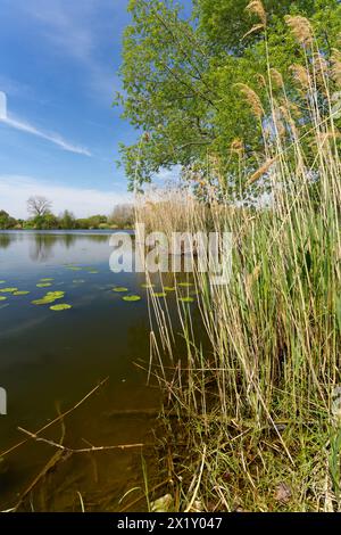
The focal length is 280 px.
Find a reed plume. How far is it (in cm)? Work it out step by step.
Position in the image: (252, 99)
Edge pixels: (242, 83), (262, 116)
Size in the image = √((262 - 242)² + (116 - 83)²) = 39 px
True size ≈ 24.7 cm
Depth = focal length × true size / size in the image = 280 × 24.7 / 39 = 177.3 cm
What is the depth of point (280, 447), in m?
1.510
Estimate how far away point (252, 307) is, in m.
1.756
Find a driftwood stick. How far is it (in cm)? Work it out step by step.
Position in the image: (81, 449)
Edge pixels: (18, 429), (151, 445)
Size in the image = √((151 - 18)² + (445 - 429)²) = 134 px
True size ≈ 75.4 cm
Depth = focal length × true size / size in the image = 280 × 75.4 / 134 = 157.6 cm
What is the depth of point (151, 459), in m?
1.565
